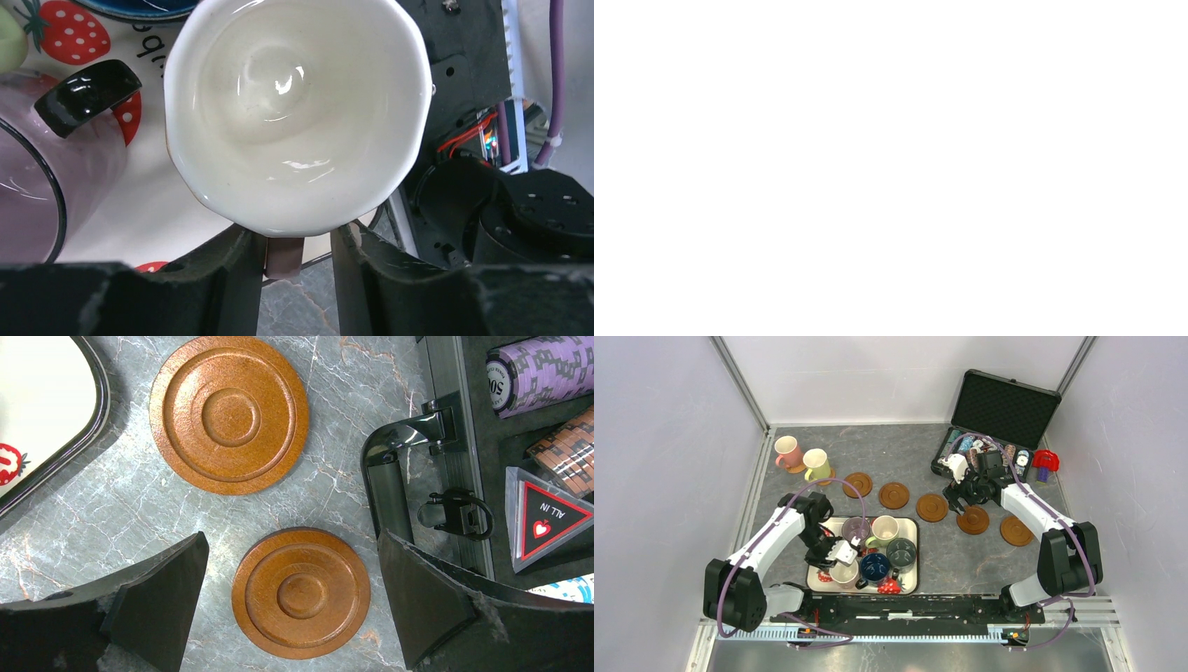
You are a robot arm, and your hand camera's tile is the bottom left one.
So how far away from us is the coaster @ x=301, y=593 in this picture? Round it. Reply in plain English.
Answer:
Somewhere near 24 centimetres.
